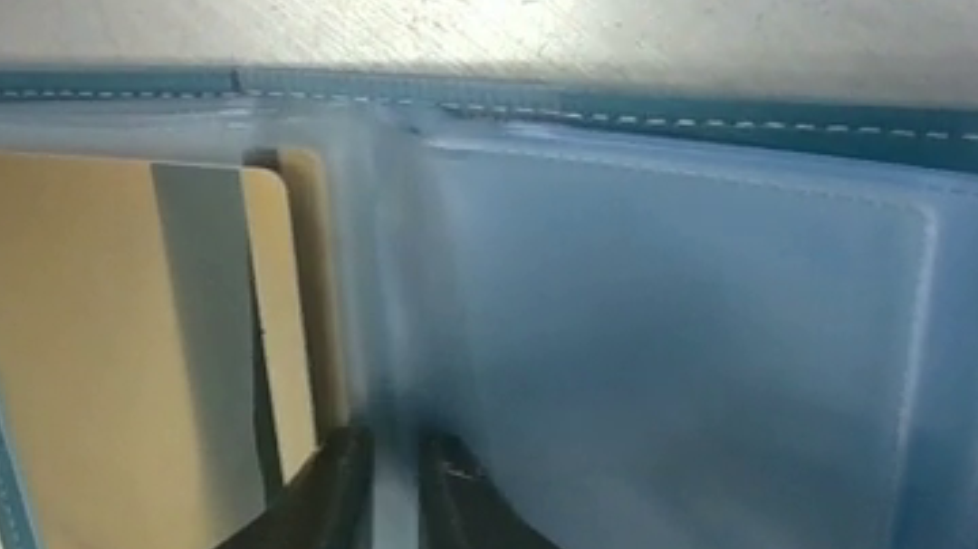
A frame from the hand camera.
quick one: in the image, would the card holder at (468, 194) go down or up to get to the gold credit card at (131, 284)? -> down
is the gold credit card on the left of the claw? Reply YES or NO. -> YES
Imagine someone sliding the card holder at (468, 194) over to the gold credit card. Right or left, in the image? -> left
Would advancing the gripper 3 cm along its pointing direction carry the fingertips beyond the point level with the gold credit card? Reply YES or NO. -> YES
